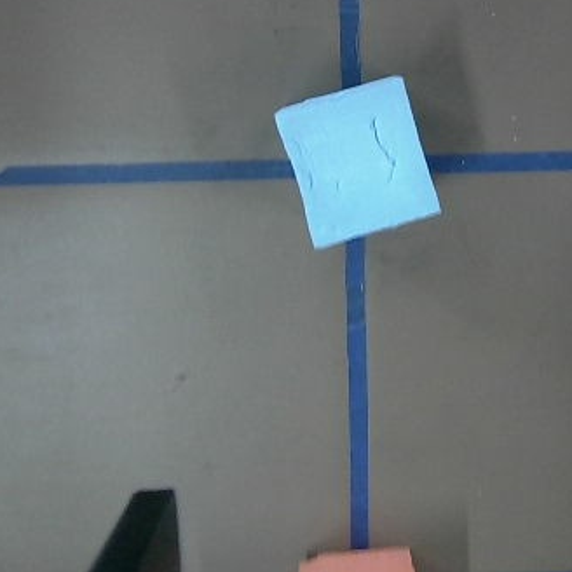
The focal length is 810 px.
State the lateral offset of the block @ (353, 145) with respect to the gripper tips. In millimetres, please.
left by 15 millimetres
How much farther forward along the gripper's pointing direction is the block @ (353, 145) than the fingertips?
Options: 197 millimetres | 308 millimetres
197 millimetres
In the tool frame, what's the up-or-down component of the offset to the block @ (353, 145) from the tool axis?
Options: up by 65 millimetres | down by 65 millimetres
up by 65 millimetres
